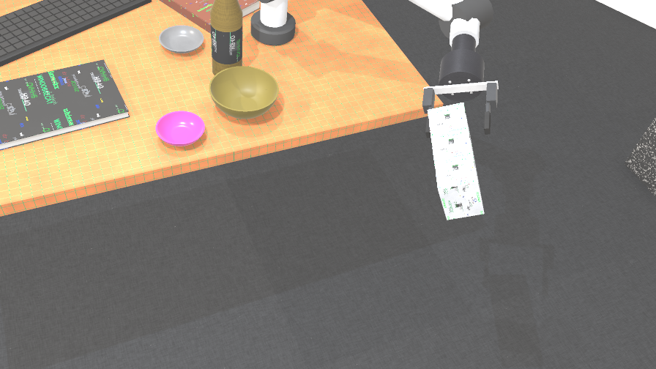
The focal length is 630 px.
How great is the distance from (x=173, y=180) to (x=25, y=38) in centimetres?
89.3

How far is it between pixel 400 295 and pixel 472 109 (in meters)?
0.944

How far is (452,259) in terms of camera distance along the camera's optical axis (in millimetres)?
2013

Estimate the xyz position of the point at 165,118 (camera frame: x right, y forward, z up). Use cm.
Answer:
(-29.4, 115.1, 11.9)

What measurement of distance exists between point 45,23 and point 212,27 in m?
0.380

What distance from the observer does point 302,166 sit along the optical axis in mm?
2208

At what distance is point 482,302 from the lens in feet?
6.292

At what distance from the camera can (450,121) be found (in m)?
1.057

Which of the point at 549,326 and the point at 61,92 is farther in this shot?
the point at 549,326

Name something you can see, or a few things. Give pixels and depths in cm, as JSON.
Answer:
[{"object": "bowl", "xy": [244, 91], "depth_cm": 124.0}, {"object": "box", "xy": [455, 162], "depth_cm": 100.7}]

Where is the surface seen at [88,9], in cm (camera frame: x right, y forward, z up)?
(-50.8, 134.3, 37.0)

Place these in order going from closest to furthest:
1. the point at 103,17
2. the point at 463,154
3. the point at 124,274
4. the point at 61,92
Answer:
1. the point at 463,154
2. the point at 61,92
3. the point at 103,17
4. the point at 124,274

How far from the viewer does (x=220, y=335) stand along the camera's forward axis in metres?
1.754

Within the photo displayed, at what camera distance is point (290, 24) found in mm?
1356

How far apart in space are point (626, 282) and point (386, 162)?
87.6 centimetres

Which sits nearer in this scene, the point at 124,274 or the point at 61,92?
the point at 61,92

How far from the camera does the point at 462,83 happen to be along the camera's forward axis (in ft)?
3.764

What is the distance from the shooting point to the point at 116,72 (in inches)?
49.14
